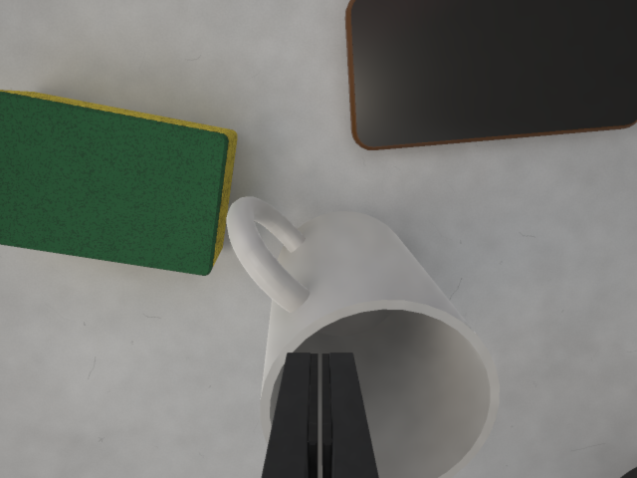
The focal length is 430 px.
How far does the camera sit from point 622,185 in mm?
231

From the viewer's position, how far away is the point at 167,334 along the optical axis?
0.24 metres

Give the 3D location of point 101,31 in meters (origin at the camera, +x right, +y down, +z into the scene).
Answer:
(-0.100, -0.095, 0.196)

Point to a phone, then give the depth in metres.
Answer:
(488, 70), 0.202 metres

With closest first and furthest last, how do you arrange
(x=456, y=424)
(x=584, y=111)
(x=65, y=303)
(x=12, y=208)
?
(x=456, y=424)
(x=12, y=208)
(x=584, y=111)
(x=65, y=303)

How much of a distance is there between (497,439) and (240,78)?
26.9 centimetres

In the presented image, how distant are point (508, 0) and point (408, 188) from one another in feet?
0.32

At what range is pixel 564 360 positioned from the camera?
0.26m

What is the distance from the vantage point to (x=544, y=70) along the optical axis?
0.668 feet

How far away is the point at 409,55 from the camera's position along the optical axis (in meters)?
0.20

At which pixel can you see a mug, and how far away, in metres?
[393,351], 0.214 metres

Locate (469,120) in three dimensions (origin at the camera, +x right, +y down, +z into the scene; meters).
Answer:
(0.074, -0.058, 0.209)

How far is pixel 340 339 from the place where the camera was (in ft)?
0.79

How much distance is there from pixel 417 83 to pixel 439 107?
16 mm

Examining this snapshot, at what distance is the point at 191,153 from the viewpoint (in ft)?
0.58

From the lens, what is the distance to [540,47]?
20.0 centimetres

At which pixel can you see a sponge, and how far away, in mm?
[112, 182], 180 mm

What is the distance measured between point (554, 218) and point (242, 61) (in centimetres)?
18.5

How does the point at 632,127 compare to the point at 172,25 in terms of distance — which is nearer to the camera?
the point at 172,25

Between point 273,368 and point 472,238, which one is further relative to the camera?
point 472,238
